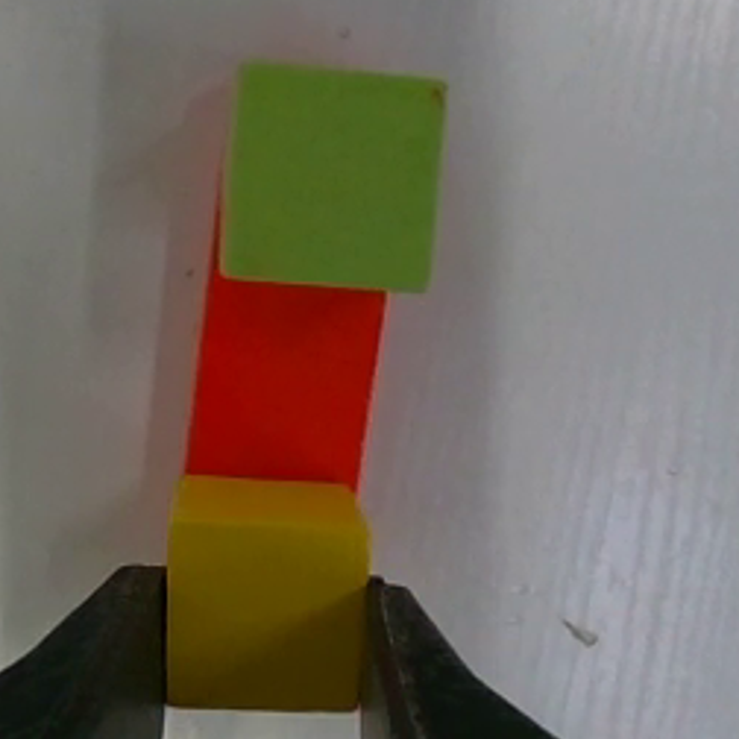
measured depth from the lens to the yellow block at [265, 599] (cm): 14.0
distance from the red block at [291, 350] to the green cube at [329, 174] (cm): 3.4
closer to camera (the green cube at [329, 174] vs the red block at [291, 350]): green cube
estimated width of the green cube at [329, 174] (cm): 2.4
